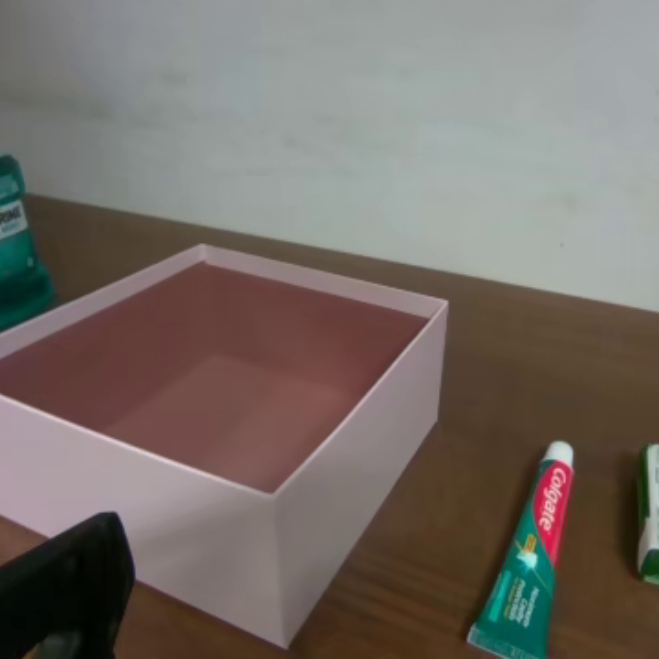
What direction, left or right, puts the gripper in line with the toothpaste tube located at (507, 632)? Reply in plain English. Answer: Relative to the end effector, the toothpaste tube located at (507, 632) falls on the right.
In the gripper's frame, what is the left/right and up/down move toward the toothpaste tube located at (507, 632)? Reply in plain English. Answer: To center the toothpaste tube located at (507, 632) on the tool axis, the gripper moves 4.0 centimetres to the right and 16.1 centimetres down.
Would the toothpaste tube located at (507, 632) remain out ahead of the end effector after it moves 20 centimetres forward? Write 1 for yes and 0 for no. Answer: 0
